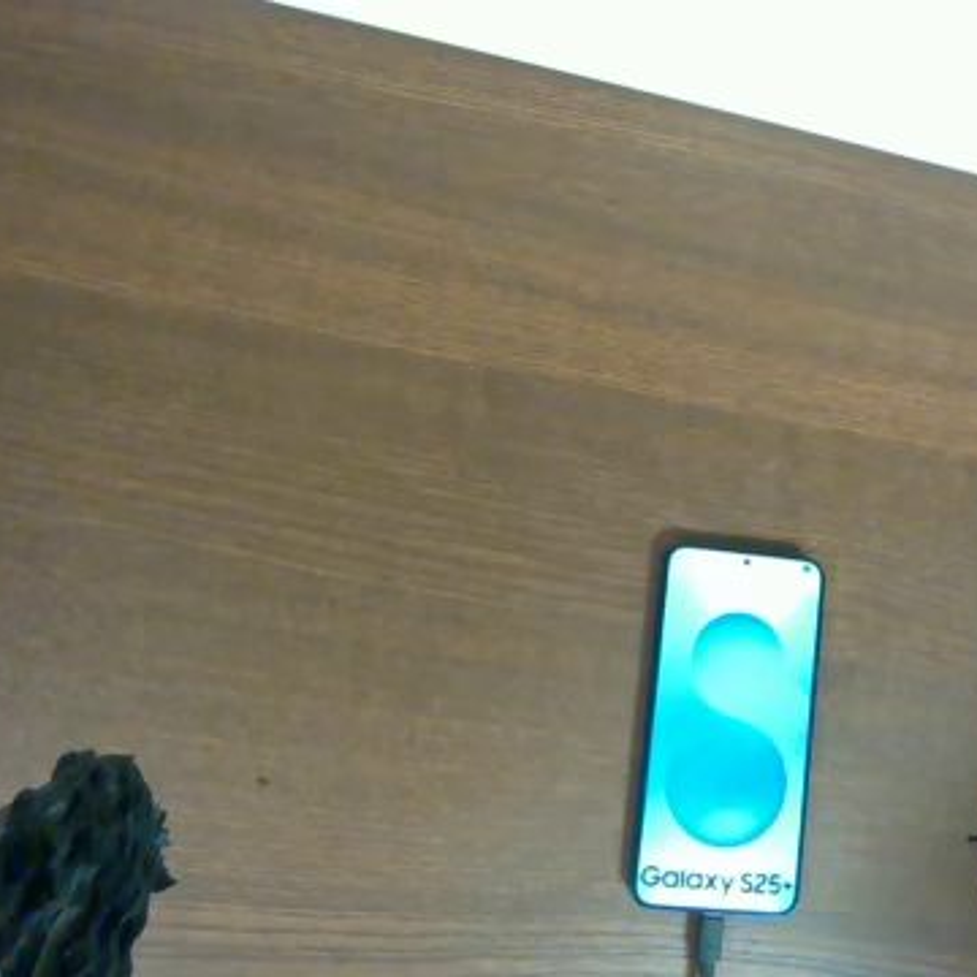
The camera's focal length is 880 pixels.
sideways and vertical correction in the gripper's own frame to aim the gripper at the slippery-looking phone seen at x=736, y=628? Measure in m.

0.070 meters to the right, 0.160 meters down

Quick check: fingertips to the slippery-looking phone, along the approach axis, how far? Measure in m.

Approx. 0.262 meters

